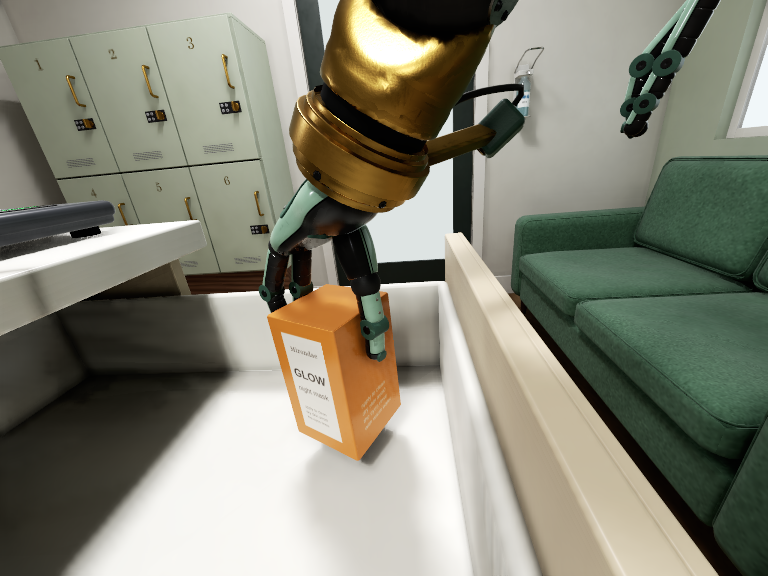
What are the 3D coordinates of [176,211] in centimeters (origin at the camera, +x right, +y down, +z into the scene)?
(-116.2, -42.9, 172.7)

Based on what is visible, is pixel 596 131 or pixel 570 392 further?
pixel 596 131

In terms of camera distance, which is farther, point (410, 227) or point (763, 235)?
point (410, 227)

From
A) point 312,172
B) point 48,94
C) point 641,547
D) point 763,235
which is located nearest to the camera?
point 641,547

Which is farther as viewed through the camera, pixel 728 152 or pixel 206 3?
pixel 206 3

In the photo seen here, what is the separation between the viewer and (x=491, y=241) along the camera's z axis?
6.789 feet

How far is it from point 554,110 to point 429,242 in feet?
3.370

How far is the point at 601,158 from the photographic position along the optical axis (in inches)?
72.25

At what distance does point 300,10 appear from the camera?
166.3cm

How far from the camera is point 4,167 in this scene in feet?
5.625

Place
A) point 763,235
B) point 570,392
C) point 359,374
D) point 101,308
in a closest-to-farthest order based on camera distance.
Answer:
point 570,392 → point 359,374 → point 101,308 → point 763,235

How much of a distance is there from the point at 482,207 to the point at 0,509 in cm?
208.4

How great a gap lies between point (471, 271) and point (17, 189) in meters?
2.719

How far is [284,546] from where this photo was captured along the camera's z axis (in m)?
0.195

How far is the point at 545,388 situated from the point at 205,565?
230 mm

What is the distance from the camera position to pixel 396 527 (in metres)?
0.199

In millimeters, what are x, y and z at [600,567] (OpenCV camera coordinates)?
(44, 57, 63)

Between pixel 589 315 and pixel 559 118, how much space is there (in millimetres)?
1340

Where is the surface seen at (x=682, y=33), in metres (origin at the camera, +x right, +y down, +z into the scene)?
(0.172, -0.147, 0.178)

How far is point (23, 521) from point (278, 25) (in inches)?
86.84

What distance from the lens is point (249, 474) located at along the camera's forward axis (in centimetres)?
24.4

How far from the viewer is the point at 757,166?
1056 mm

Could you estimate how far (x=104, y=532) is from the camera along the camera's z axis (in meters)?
0.212
